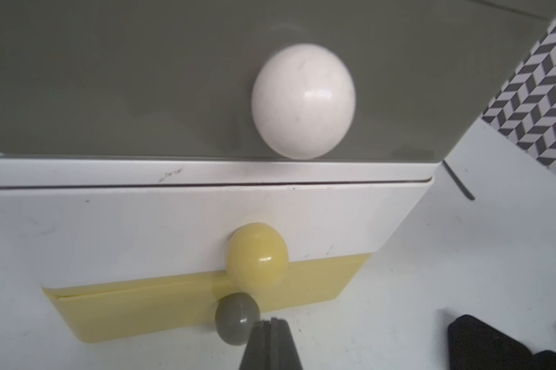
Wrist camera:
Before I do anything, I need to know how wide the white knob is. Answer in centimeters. 3 cm.
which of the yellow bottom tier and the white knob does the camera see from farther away The yellow bottom tier.
